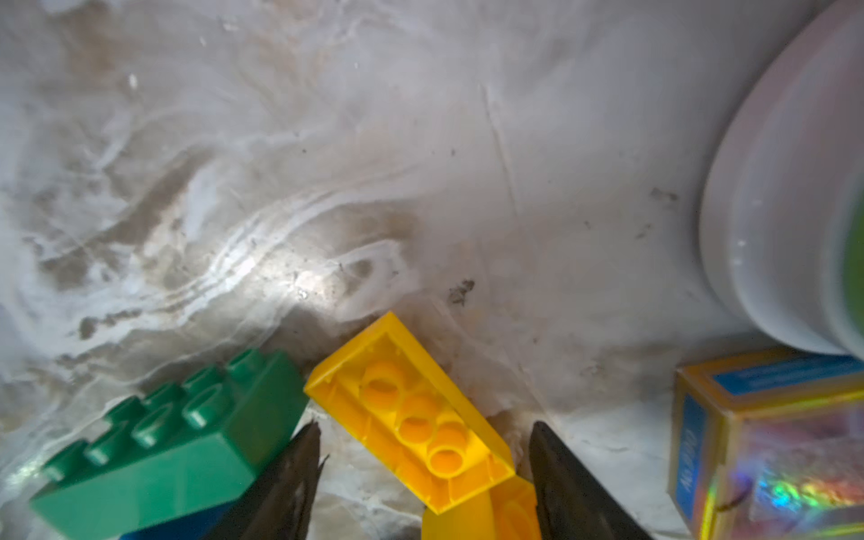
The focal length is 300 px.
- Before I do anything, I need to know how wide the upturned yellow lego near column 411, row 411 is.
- 3.2 cm
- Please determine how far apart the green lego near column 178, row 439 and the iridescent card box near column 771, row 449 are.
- 15.7 cm
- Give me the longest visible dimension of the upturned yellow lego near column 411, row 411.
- 6.5 cm
